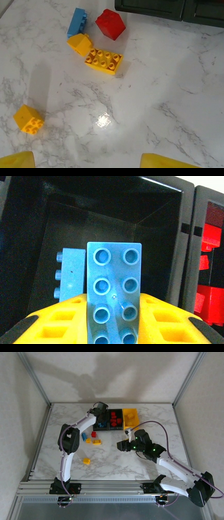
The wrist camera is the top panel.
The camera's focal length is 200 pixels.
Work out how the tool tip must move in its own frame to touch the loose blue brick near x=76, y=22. Left by 0.022 m, then up by 0.018 m, then forward by 0.335 m.
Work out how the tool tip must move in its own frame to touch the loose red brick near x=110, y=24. Right by 0.038 m, then up by 0.022 m, then forward by 0.282 m.
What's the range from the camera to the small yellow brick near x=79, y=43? 0.362 m.
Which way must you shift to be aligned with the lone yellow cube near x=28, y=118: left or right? Left.
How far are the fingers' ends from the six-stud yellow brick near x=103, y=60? 0.257 m.
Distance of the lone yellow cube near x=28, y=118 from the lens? 0.343 m.
